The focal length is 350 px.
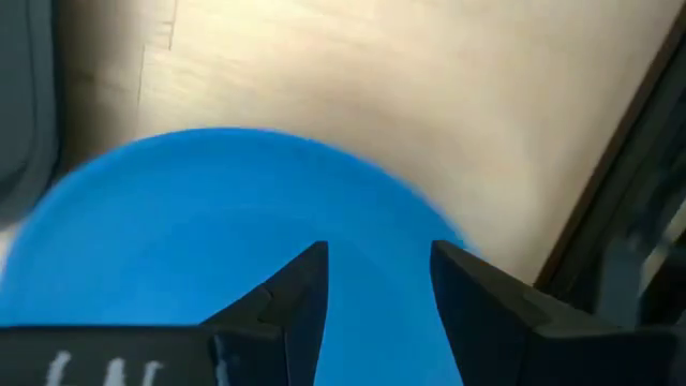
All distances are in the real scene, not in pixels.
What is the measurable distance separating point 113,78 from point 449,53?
0.14m

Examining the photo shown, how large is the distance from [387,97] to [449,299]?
9.0 centimetres

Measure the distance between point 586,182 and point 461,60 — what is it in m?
0.08

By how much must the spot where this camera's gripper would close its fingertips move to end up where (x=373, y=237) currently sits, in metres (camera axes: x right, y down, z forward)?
(0.002, 0.000, 0.041)

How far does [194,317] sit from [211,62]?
0.12 m

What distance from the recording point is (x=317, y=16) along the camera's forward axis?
139 mm

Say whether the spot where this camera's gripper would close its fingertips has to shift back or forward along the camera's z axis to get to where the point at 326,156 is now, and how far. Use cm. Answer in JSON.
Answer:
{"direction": "forward", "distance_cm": 2.8}

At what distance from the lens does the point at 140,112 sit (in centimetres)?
15.4

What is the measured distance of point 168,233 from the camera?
0.15 metres

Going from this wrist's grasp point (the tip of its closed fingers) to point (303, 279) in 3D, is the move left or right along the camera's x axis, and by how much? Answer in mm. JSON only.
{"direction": "left", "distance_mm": 20}

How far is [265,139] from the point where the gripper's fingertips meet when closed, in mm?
64

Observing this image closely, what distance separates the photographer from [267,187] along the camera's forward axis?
14.6 cm

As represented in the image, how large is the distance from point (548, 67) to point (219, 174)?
0.14 meters

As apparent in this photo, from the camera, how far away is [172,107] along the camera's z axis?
0.15 m

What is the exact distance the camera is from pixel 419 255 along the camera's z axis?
0.490 feet

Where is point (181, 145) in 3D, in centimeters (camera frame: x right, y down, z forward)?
(-6.4, -2.0, 13.6)

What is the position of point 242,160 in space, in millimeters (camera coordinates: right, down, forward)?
(-42, -14, 140)

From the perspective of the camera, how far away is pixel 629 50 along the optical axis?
13.6 cm

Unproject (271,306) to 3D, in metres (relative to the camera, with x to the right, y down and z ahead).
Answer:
(-0.014, 0.021, 0.064)

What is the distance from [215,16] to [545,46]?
0.13 metres

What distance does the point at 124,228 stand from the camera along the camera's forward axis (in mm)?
151

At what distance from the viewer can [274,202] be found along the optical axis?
0.488 ft
